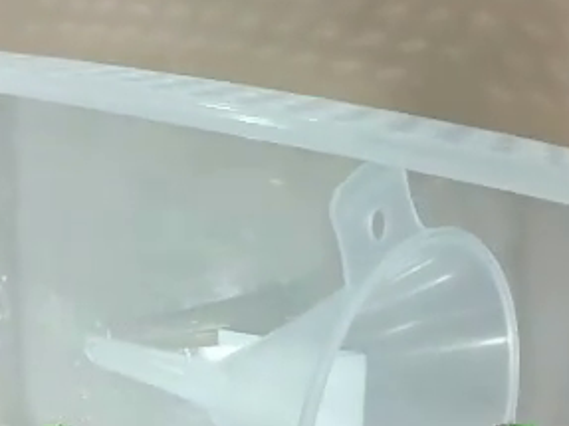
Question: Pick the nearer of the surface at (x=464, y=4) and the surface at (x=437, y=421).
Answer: The surface at (x=464, y=4) is closer to the camera.

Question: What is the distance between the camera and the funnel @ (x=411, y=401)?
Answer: Around 8.6 in.

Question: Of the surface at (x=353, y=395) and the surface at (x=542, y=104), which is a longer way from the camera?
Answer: The surface at (x=353, y=395) is farther.

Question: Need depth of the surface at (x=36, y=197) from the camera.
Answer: About 9.7 in.

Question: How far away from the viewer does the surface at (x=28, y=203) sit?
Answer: It's about 9.8 in away.

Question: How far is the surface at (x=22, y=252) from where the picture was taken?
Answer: 10.2 in, roughly.

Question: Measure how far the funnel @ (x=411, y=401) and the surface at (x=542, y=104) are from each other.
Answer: Close to 3.9 in.

